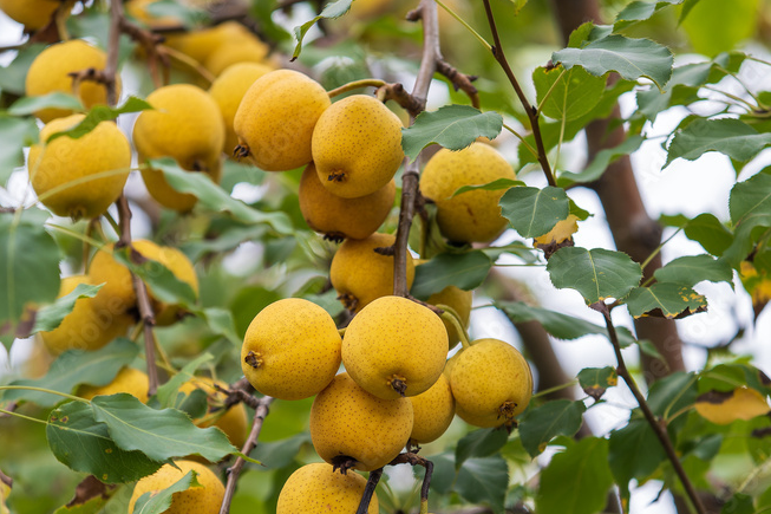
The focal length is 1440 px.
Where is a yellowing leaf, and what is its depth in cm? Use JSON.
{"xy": [731, 405], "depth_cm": 60.9}
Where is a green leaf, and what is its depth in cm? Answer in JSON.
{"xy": [157, 430], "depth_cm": 53.1}
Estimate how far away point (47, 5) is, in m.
0.728
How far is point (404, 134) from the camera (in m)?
0.513
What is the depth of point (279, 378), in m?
0.503
